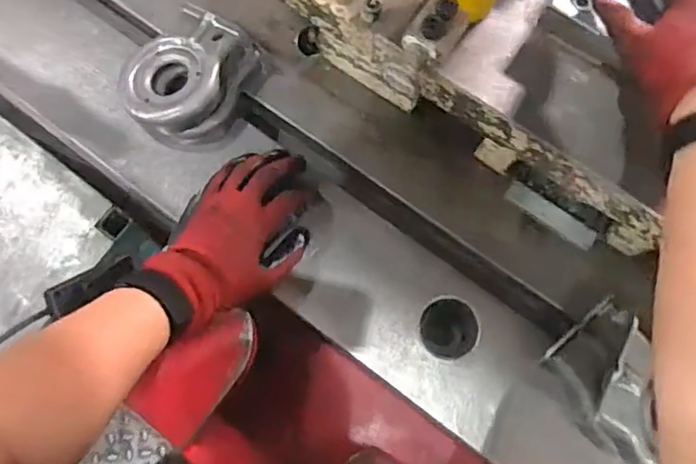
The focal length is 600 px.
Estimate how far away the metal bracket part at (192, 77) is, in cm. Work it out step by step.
Edge pixels: (222, 18), (156, 138)
Physical span ≈ 13.2 cm
Span in pixels = √((222 - 156)² + (138 - 18)²) = 137 px
Depth = focal length · physical span / span in pixels = 600 · 13.2 / 137 = 57.8 cm
